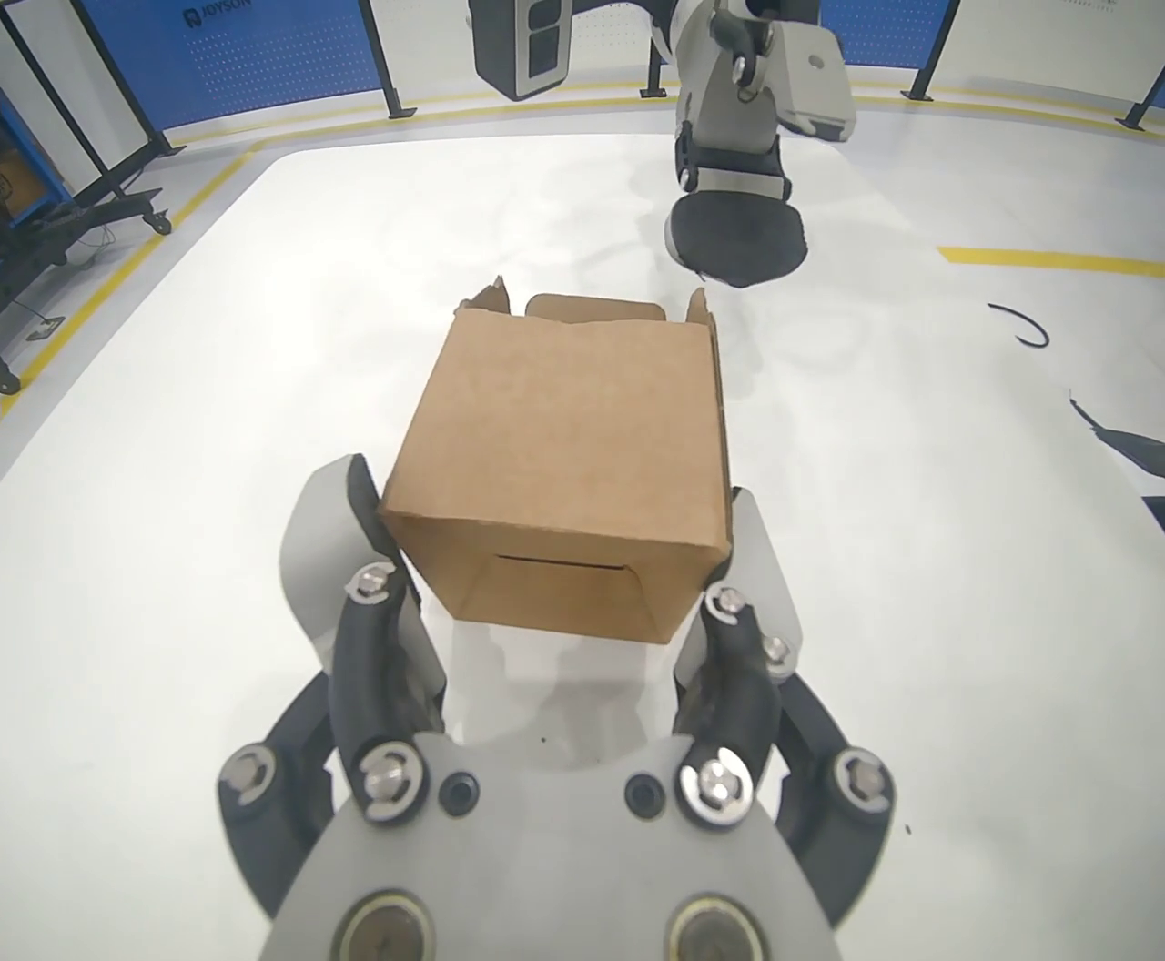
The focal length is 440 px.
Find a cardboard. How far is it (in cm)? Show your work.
Pixel: (556, 489)
Opposite edges: (400, 449), (726, 469)
Size in the image = sqrt((726 - 400)**2 + (469 - 449)**2) = 327 px
Physical size ~ 7.9 cm
Depth = focal length * physical size / size in the image = 440 * 7.9 / 327 = 10.6 cm
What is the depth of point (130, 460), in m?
0.217
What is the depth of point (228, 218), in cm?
37.0
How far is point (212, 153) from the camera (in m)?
2.341
